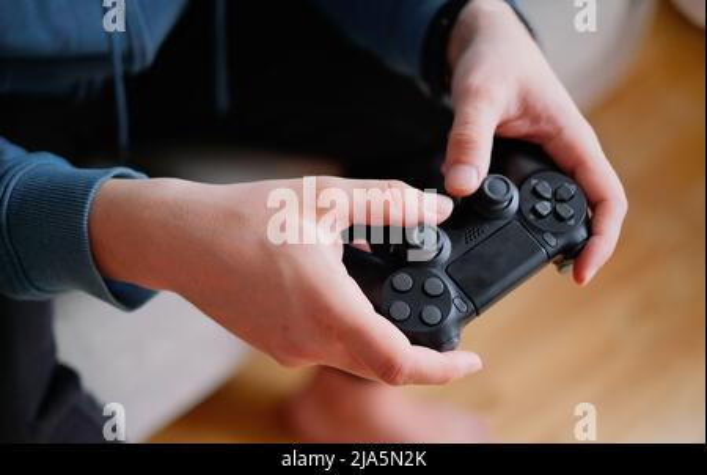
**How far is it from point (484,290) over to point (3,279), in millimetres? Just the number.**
263

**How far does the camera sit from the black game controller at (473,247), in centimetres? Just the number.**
76.4

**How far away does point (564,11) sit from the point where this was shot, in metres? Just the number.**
1.024

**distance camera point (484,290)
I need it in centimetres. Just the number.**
75.1

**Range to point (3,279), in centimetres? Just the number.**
77.6

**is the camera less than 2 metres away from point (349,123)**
Yep.

